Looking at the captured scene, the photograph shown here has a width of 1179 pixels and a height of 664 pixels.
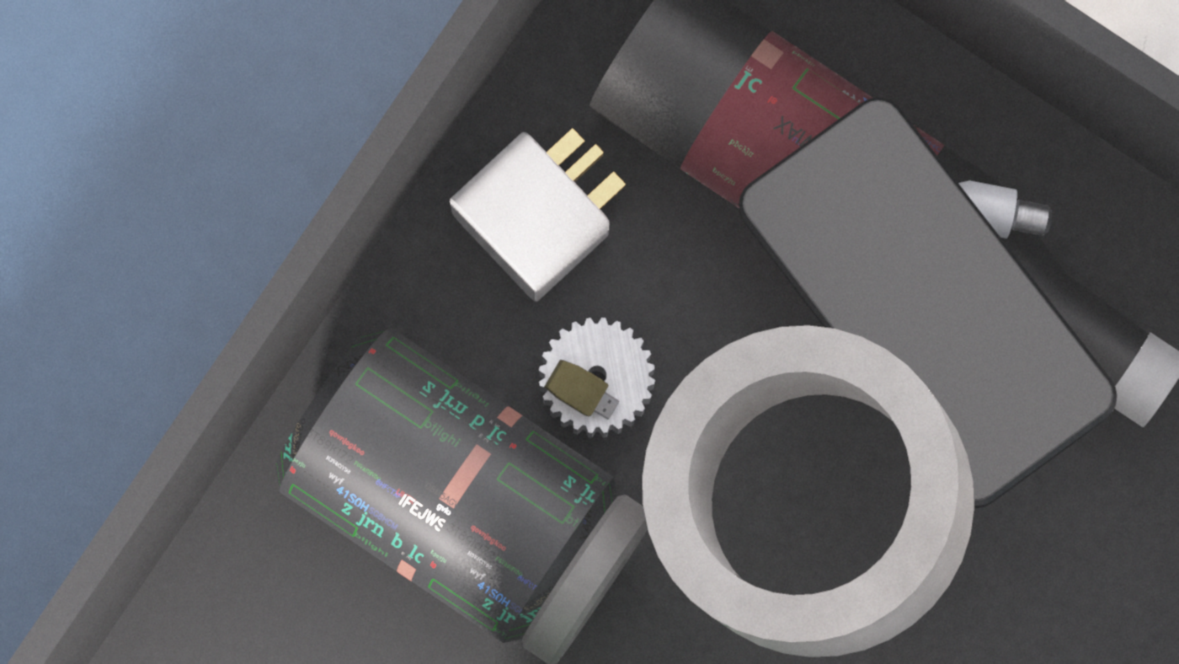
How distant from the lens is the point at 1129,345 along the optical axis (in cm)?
161.7

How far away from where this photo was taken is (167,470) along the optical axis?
1.54m

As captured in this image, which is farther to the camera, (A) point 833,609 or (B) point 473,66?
(B) point 473,66

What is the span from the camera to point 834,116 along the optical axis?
161.2 cm

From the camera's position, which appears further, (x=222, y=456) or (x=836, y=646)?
(x=222, y=456)

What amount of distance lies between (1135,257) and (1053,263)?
2.13 inches

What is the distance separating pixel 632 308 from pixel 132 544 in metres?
0.22

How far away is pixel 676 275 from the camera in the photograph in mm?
1663

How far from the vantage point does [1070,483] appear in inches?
65.17

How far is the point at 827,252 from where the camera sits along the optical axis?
1.58 metres

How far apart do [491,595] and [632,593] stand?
7.9 centimetres

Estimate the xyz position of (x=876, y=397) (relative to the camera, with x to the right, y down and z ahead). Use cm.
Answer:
(9.7, 2.2, 151.8)

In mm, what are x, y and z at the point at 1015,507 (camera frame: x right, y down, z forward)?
(156, 64, 1654)

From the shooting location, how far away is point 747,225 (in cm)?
158.7

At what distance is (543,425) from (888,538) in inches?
5.25

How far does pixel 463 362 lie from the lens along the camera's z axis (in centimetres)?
165.9
